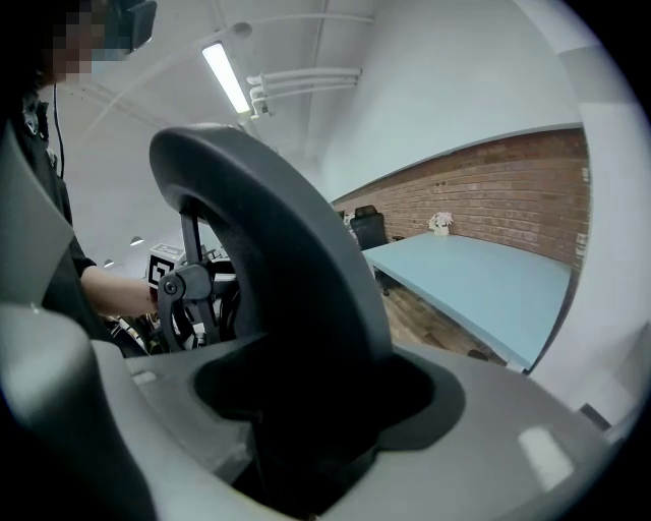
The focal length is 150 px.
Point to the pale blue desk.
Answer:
(479, 281)

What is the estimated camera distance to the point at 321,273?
0.080 m

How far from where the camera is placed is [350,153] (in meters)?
2.351

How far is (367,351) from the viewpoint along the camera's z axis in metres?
0.080

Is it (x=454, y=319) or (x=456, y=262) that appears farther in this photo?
(x=456, y=262)

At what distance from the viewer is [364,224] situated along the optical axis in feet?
7.476

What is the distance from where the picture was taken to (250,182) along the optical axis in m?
0.075

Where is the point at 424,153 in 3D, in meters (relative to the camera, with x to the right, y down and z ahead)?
(0.839, -0.910, 1.020)

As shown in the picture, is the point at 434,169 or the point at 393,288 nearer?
the point at 434,169

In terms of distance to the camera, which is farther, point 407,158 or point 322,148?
point 322,148

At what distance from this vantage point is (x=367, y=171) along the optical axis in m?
2.054

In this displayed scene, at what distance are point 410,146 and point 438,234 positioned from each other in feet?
2.845

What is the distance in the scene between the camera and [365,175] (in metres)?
2.154

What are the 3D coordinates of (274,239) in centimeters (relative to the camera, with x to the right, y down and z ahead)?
(-2.9, -1.1, 8.2)

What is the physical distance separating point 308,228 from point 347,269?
2.9cm

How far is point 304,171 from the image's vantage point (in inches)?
184.90

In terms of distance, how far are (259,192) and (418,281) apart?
2.531 feet

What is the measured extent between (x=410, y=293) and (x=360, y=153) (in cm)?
214.3
